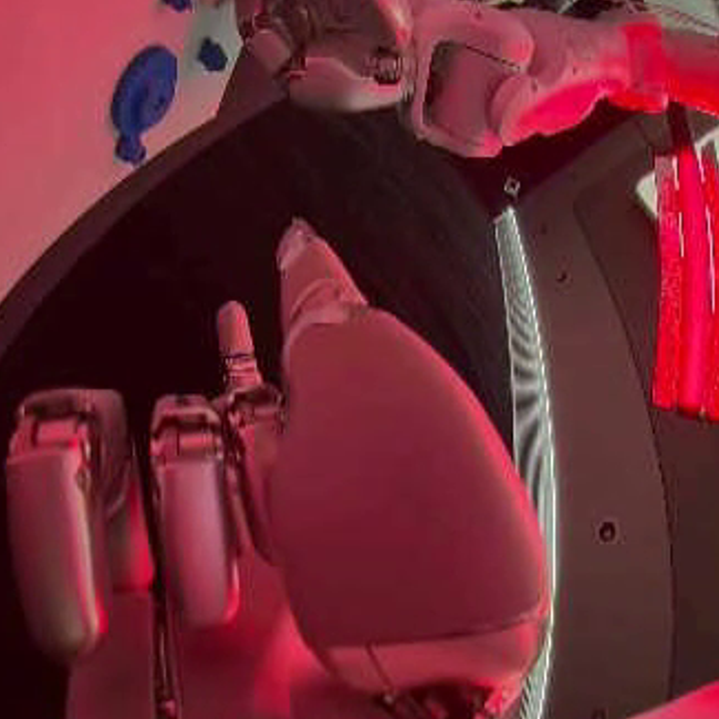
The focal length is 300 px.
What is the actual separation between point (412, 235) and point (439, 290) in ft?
0.833

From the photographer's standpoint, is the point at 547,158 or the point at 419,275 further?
the point at 547,158

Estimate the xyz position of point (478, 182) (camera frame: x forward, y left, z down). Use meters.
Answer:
(2.436, -1.113, -1.275)

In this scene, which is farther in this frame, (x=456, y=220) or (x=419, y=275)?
(x=456, y=220)

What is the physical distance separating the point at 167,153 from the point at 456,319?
1401 mm

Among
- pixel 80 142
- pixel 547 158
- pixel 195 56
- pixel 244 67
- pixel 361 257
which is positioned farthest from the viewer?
pixel 547 158

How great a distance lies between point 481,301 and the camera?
1.742m

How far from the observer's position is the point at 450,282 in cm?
154.4

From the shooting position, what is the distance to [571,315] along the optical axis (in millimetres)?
1602

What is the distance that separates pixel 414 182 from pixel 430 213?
17.8cm

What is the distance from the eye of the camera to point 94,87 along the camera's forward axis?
10.7 cm

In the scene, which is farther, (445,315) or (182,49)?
(445,315)

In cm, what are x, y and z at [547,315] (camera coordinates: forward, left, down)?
(173.4, -122.8, -23.0)

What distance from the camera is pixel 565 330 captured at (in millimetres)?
1597

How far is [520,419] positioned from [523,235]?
51.90 inches

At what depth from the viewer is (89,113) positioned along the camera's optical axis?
11.7cm

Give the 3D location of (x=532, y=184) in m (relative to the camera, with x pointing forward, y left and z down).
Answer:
(2.334, -1.614, -1.266)

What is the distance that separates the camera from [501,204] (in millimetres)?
2506

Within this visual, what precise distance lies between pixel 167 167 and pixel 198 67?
12.8 cm

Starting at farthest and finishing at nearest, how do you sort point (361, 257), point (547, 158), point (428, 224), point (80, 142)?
1. point (547, 158)
2. point (428, 224)
3. point (361, 257)
4. point (80, 142)

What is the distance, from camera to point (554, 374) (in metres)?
1.534

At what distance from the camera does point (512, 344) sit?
1.838 metres

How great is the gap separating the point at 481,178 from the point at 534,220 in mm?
569
